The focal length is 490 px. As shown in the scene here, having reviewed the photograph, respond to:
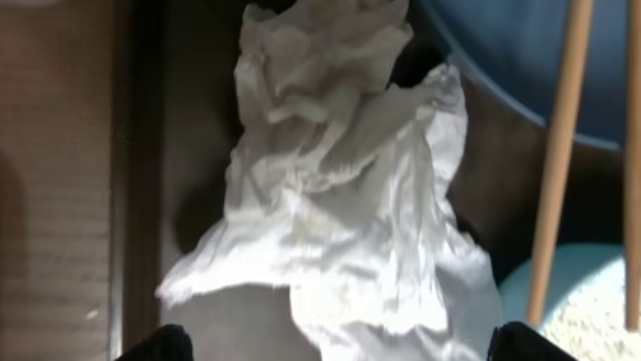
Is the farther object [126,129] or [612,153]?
[612,153]

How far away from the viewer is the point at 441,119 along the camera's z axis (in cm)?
16.6

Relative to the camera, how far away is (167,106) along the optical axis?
0.563 feet

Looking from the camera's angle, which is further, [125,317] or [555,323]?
[555,323]

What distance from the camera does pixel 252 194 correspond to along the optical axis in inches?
5.65

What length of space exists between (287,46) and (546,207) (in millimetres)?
90

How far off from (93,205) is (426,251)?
11.4 cm

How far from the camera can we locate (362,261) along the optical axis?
5.98 inches

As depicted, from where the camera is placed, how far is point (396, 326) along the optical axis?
17.8 cm

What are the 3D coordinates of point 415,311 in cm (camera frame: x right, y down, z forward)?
(3.1, 4.2, 15.7)

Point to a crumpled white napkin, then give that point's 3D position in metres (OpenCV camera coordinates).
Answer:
(344, 205), at (0.008, 0.008, 0.156)

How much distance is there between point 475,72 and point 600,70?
83mm

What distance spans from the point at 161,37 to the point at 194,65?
1.4cm

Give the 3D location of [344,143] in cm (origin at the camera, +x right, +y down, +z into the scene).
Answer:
(0.7, -1.1, 14.5)

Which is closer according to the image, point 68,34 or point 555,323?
point 68,34

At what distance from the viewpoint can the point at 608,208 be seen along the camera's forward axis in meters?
0.22

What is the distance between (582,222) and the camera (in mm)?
221

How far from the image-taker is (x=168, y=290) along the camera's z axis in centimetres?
15.6
